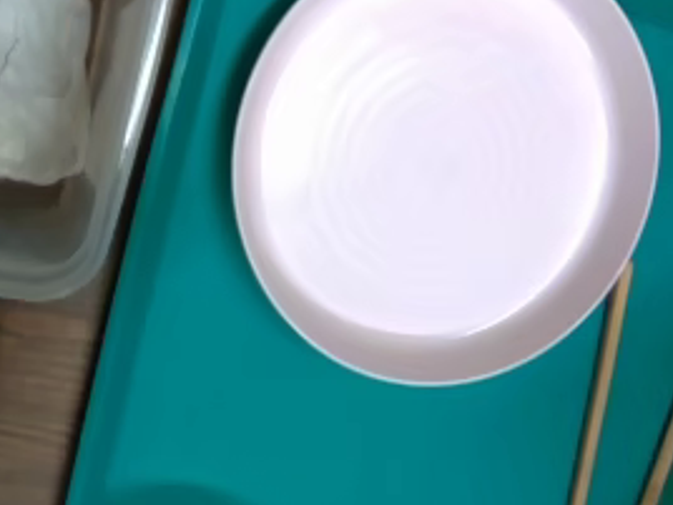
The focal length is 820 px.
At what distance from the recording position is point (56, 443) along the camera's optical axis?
334 millimetres

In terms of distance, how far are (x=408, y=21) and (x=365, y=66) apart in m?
0.025

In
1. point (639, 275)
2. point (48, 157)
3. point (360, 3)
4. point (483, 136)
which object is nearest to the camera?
point (48, 157)

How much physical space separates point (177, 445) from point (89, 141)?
0.138 m

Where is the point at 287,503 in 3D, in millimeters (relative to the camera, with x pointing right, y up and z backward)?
(-23, -115, -371)

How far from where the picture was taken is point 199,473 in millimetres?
355

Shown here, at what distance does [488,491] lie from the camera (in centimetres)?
40.1

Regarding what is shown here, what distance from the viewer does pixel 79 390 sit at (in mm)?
333

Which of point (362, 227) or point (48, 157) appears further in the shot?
point (362, 227)

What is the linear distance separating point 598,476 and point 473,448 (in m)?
0.071

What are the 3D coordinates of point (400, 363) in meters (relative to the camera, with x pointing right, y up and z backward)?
(0.026, -0.048, -0.360)

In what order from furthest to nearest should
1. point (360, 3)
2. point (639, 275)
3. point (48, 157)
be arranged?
1. point (639, 275)
2. point (360, 3)
3. point (48, 157)

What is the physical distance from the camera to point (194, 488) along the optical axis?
0.356 meters

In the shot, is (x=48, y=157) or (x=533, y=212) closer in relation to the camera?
(x=48, y=157)

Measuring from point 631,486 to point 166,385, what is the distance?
242mm

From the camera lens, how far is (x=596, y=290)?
37.8cm

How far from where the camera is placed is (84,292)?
0.326 meters

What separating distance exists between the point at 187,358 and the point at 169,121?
100 millimetres

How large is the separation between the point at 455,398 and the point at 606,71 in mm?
156

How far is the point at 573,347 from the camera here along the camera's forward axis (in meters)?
0.399

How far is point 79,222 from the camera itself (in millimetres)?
250

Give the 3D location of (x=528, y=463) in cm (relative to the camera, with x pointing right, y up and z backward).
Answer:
(9.1, -10.2, -40.5)

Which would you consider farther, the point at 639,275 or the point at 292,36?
the point at 639,275
